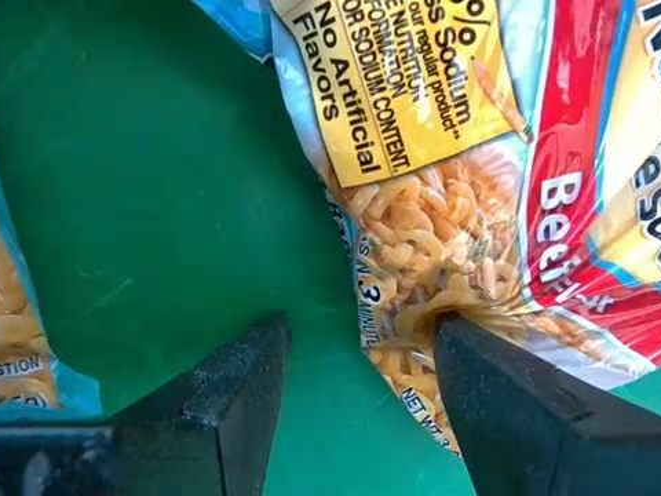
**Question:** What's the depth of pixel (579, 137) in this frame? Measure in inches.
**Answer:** 3.2 inches, roughly.

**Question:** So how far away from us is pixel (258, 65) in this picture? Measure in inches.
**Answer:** Approximately 3.3 inches.

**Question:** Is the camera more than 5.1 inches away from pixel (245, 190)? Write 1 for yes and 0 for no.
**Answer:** 0

